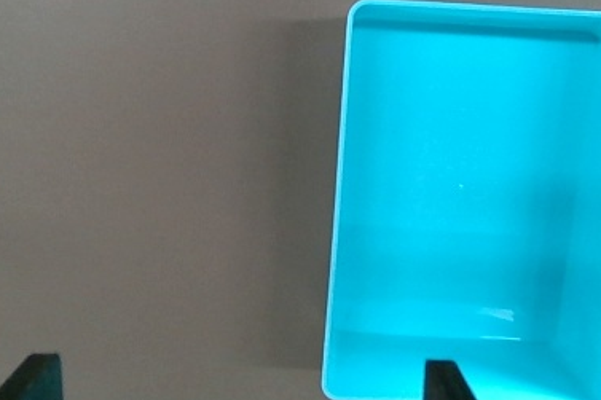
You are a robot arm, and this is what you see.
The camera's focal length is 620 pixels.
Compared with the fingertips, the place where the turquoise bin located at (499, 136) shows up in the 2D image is higher.
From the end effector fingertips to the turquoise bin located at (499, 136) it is 17.6 inches.
